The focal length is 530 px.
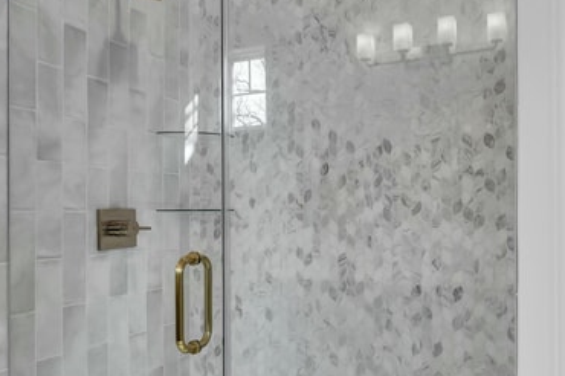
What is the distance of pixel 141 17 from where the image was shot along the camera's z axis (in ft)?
4.07

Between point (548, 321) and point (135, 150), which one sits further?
point (135, 150)

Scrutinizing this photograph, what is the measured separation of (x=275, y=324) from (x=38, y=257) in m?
0.65

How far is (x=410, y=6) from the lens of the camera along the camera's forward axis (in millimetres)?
1130

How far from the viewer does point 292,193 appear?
1.19 metres

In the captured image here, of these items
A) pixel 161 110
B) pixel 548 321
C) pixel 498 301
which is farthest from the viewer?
pixel 161 110

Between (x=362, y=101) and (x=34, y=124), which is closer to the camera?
(x=362, y=101)

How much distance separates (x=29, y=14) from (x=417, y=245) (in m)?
1.15

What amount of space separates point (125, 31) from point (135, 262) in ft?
1.76

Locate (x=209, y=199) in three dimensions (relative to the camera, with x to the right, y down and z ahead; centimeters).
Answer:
(-16, 3, 118)

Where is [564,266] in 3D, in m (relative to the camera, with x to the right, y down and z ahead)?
(0.44, 0.13, 0.85)

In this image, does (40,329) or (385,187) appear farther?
(40,329)

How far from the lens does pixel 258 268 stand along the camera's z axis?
1.19 m

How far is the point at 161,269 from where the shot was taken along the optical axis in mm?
1203

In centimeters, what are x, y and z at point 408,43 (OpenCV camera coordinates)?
(26, -30, 113)

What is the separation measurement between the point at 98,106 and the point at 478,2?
0.88 metres

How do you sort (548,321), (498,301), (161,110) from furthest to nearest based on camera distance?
1. (161,110)
2. (498,301)
3. (548,321)

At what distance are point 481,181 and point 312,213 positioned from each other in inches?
13.9

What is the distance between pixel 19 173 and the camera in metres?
1.41

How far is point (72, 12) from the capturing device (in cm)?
135

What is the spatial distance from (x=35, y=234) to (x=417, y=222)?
3.16 ft

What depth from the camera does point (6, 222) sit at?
4.67 ft

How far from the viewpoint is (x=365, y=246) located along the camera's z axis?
1133 millimetres
